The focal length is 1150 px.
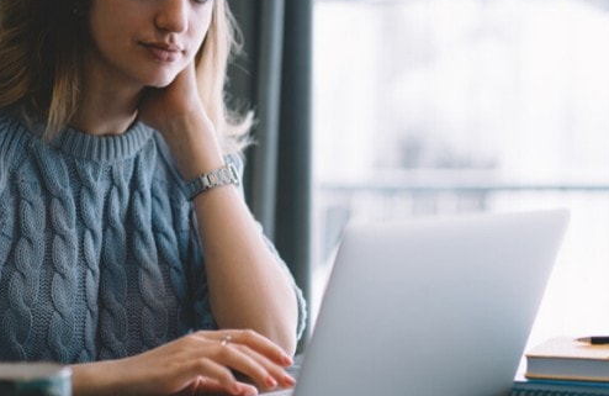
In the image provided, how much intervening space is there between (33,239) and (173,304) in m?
0.22

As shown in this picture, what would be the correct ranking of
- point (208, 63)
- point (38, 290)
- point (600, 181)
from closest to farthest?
point (38, 290) < point (208, 63) < point (600, 181)

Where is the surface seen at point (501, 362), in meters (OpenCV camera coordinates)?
(0.20, 0.16, 1.15)

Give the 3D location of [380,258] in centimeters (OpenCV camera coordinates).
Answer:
(6, 5, 94)

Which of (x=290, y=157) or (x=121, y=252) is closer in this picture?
(x=121, y=252)

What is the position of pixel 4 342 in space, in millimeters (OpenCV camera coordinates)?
(-397, 191, 1525)

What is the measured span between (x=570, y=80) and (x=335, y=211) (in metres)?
0.77

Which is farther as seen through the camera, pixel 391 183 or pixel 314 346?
pixel 391 183

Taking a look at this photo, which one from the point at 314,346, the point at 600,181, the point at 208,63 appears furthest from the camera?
the point at 600,181

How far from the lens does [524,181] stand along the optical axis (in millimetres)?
2785

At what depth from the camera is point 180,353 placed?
3.88ft

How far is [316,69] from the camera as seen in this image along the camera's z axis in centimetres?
304

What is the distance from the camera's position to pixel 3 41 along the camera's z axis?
5.55ft

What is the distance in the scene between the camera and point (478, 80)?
9.16 feet

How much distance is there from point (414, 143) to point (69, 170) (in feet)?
4.86

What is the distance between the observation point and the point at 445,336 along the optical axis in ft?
3.45

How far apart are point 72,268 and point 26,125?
213mm

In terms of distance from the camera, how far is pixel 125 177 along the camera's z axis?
1.68 m

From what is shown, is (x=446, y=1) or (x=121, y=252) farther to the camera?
(x=446, y=1)

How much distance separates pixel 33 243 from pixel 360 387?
71cm

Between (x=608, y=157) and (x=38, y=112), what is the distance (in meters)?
1.49

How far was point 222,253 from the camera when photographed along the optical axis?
162cm

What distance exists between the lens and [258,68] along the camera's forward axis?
2.75m
